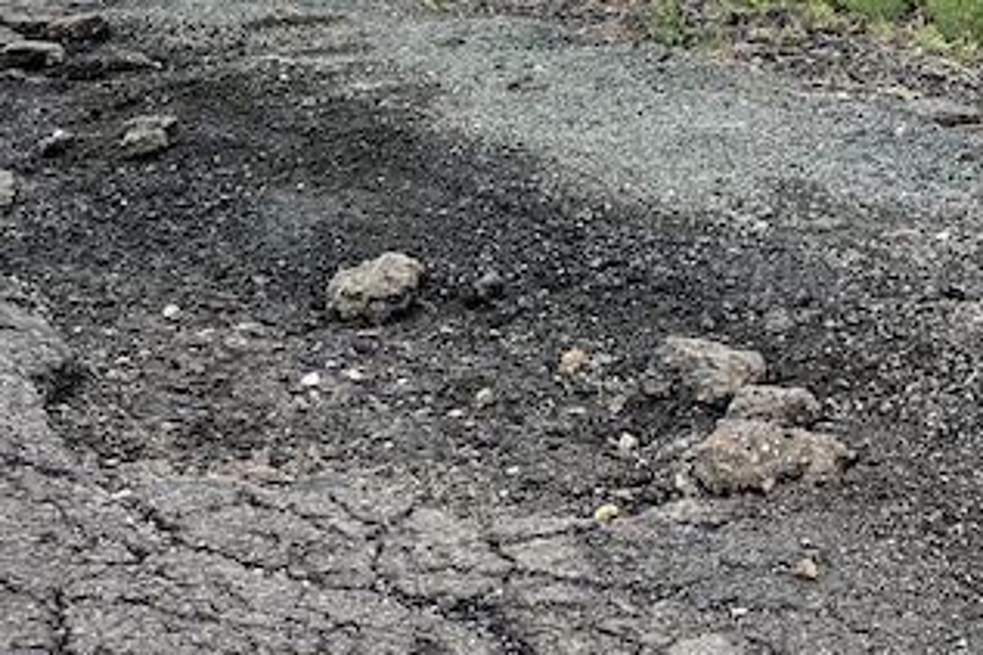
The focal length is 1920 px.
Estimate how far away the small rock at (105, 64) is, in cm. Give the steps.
Endpoints: (64, 75), (156, 62)
True span ~ 32.1 cm
Apparent span = sqrt((156 - 64)**2 + (75 - 62)**2) = 93 px
Depth = focal length * true span / apparent span = 1920 * 32.1 / 93 = 662.7 cm
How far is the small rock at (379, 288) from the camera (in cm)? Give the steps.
Endpoints: (325, 308), (423, 270)
True span ~ 23.9 cm
Apparent span = sqrt((423 - 325)**2 + (308 - 270)**2) = 105 px
Depth = focal length * true span / apparent span = 1920 * 23.9 / 105 = 437.0 cm
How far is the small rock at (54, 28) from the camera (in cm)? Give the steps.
Endpoints: (16, 34), (111, 26)
True span ~ 35.0 cm
Apparent span = sqrt((111 - 16)**2 + (34 - 26)**2) = 95 px
Depth = focal length * true span / apparent span = 1920 * 35.0 / 95 = 707.4 cm
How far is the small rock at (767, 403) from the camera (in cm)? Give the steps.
Endpoints: (728, 401), (821, 408)
True span ~ 17.9 cm
Apparent span = sqrt((821 - 728)**2 + (408 - 401)**2) = 93 px
Depth = focal length * true span / apparent span = 1920 * 17.9 / 93 = 369.5 cm
